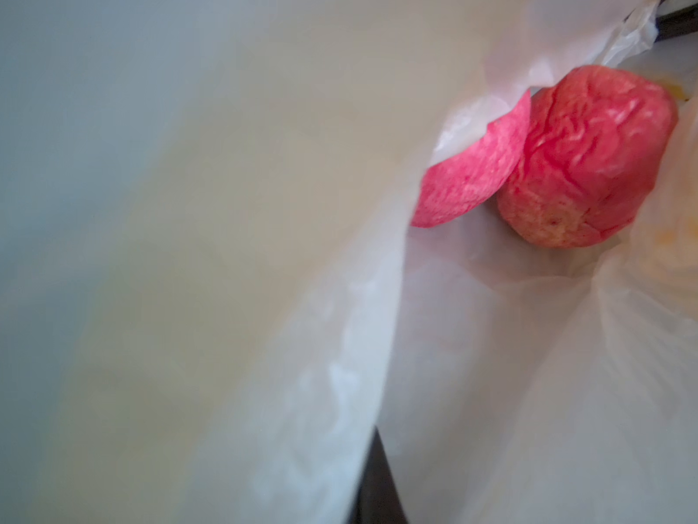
- Is the spot at pixel <634, 81> farther from the camera than the spot at pixel <502, 239>? (Y/N)
- N.
- The spot at pixel <350, 484> and the spot at pixel <583, 184>: which of them is farther from the lens? Answer in a sentence.
- Between the spot at pixel <350, 484> and the spot at pixel <583, 184>, the greater distance from the camera belongs to the spot at pixel <583, 184>.
- Find the distance between the spot at pixel <425, 309> and the camera. Answer in a sentence.
- The range from the camera to the spot at pixel <425, 309> is 14.5 cm.
- I need to know: is the spot at pixel <651, 97> nearer the camera than the spot at pixel <504, 248> is? (Y/N)
- Y.
- distance the spot at pixel <425, 309> and the spot at pixel <634, 81>
Answer in a sentence.
- Taking depth into account, the spot at pixel <425, 309> and the spot at pixel <634, 81> are 11.9 cm apart.
- how far apart the spot at pixel <504, 248> and the spot at pixel <651, 97>
Answer in a sentence.
- In the real scene, the spot at pixel <504, 248> and the spot at pixel <651, 97> are separated by 7.8 cm, point to point.
- dist the spot at pixel <583, 184> to the spot at pixel <502, 239>? Answer in a sentence.
- Going straight from the spot at pixel <583, 184> to the spot at pixel <502, 239> covers 4.9 cm.
